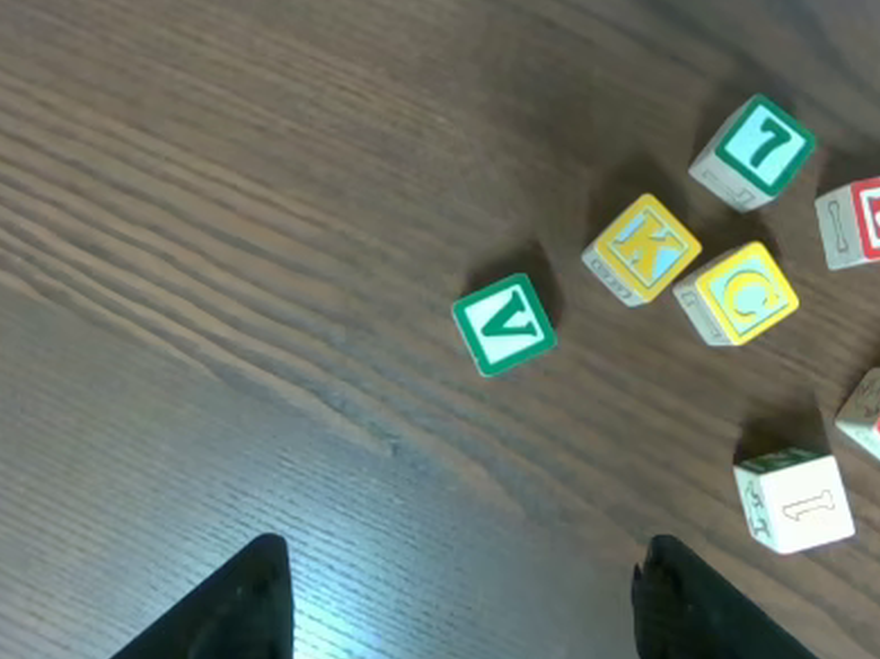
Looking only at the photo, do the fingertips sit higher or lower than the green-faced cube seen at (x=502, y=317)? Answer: lower
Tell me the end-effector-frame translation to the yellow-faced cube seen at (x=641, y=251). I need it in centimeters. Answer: right 6.8cm, down 2.5cm and forward 18.4cm
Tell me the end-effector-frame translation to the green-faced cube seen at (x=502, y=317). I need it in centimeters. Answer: right 1.6cm, down 4.6cm and forward 17.1cm
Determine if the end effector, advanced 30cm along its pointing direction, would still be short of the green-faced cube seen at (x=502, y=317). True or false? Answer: false
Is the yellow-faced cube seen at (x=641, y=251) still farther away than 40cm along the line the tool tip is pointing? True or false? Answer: false
